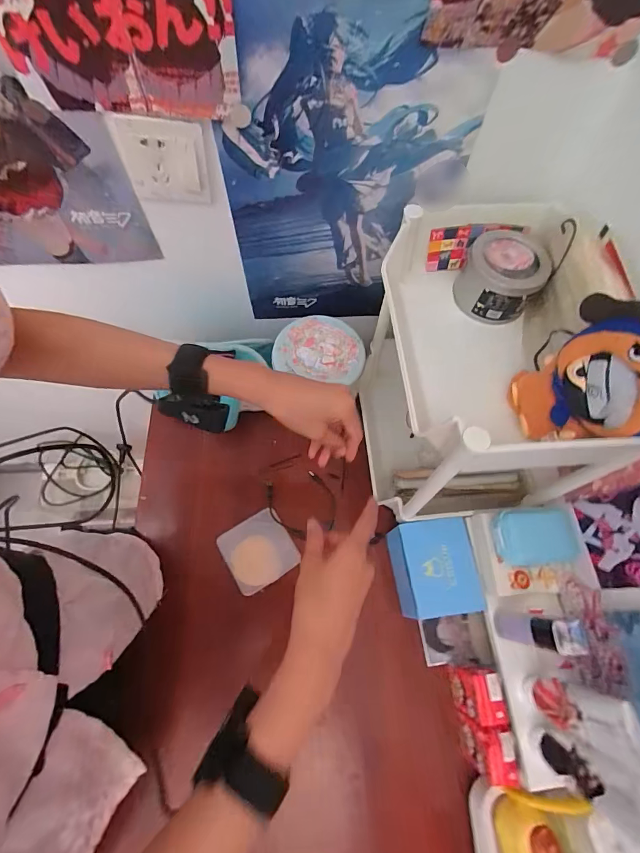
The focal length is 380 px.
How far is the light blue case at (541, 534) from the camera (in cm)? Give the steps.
Opposite edges: (492, 540), (578, 536)
Real size ≈ 10.3 cm
Size in the image = √((578 - 492)² + (540 - 536)²) = 86 px
Depth = focal length · real size / size in the image = 380 · 10.3 / 86 = 45.5 cm
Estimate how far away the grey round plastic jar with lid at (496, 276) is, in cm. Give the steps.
Opposite edges: (455, 277), (549, 276)
Real size ≈ 11.0 cm
Size in the image = √((549 - 455)² + (277 - 276)²) = 94 px
Depth = focal length · real size / size in the image = 380 · 11.0 / 94 = 44.5 cm
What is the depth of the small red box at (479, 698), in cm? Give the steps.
Opposite edges: (481, 669), (481, 728)
Real size ≈ 7.4 cm
Size in the image = 728 - 669 = 59 px
Depth = focal length · real size / size in the image = 380 · 7.4 / 59 = 47.7 cm
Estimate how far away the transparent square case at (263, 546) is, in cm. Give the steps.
Opposite edges: (229, 570), (289, 533)
Real size ≈ 10.3 cm
Size in the image = √((289 - 229)² + (570 - 533)²) = 70 px
Depth = focal length · real size / size in the image = 380 · 10.3 / 70 = 55.9 cm
